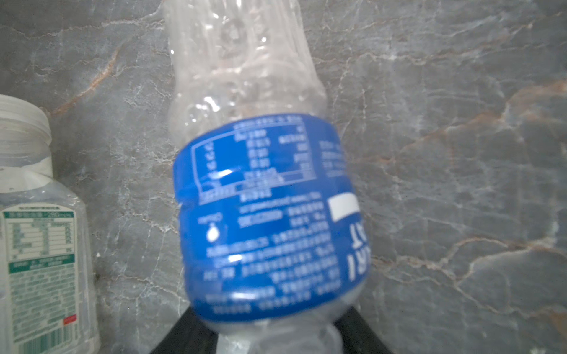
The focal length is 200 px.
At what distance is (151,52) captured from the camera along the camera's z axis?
154 mm

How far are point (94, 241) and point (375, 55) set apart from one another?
212 millimetres

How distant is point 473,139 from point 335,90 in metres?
0.07

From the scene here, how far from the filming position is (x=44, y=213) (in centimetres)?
11.6

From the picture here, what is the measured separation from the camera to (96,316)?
12.3cm

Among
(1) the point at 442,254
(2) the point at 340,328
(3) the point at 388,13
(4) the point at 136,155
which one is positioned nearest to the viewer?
(2) the point at 340,328

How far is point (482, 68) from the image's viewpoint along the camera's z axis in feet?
0.32

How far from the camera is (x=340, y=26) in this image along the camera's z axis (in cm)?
11.9

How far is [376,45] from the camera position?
0.368ft

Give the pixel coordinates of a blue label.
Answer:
[263,199]

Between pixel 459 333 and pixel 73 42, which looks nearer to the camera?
pixel 459 333

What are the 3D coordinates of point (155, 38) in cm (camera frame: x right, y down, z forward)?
(-9.1, -10.2, 15.5)

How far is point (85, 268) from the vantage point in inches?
4.91

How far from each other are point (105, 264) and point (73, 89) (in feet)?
0.47

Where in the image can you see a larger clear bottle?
[40, 245]

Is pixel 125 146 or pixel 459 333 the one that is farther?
pixel 125 146

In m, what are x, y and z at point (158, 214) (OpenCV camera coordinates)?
(-0.073, 0.023, 0.129)

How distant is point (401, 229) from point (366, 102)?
0.211 ft

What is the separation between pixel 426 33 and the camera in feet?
0.35
